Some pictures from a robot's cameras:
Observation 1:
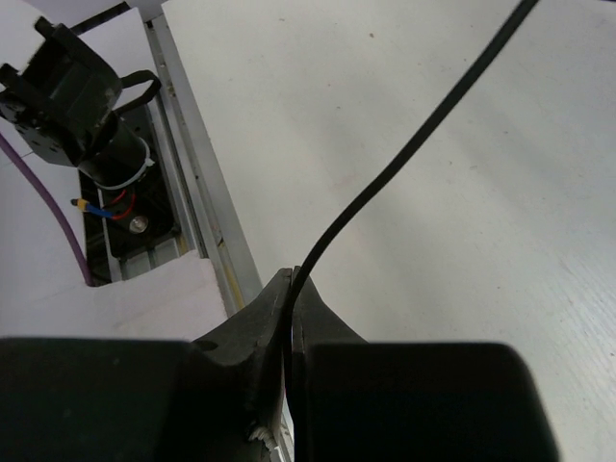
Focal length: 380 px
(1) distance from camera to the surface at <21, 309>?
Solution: 364 millimetres
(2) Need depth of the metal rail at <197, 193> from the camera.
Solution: 386 millimetres
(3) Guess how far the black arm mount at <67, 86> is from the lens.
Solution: 277 millimetres
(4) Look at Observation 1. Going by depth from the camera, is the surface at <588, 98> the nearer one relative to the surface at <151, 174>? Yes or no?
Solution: yes
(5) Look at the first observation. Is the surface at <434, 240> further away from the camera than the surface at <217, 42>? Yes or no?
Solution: no
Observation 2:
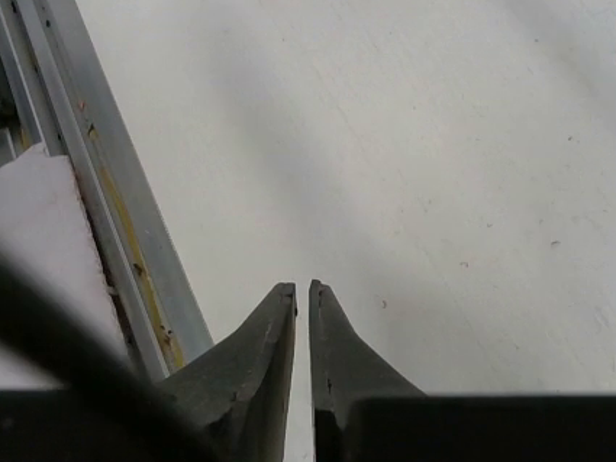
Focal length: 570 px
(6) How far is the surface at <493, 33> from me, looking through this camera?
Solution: 232 millimetres
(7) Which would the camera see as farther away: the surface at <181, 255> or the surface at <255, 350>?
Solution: the surface at <181, 255>
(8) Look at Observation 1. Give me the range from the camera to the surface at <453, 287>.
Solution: 279 millimetres
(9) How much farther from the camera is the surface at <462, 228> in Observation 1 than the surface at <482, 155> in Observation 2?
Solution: 76 millimetres
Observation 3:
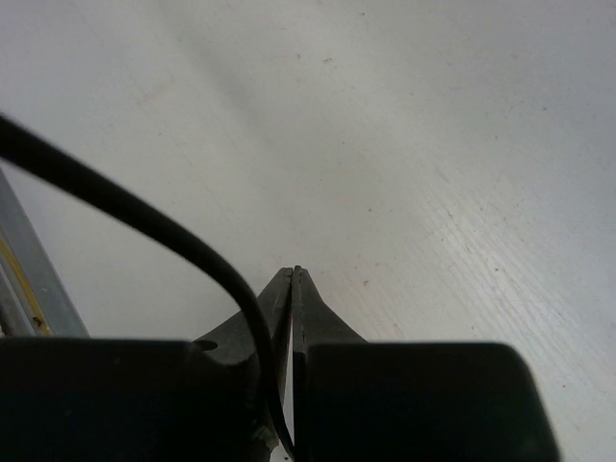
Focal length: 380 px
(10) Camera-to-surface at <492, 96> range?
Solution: 235 millimetres
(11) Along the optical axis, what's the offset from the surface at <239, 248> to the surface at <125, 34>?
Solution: 41 millimetres
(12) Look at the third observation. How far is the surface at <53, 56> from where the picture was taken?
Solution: 244 millimetres
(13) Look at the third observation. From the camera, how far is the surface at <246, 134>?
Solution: 228 millimetres
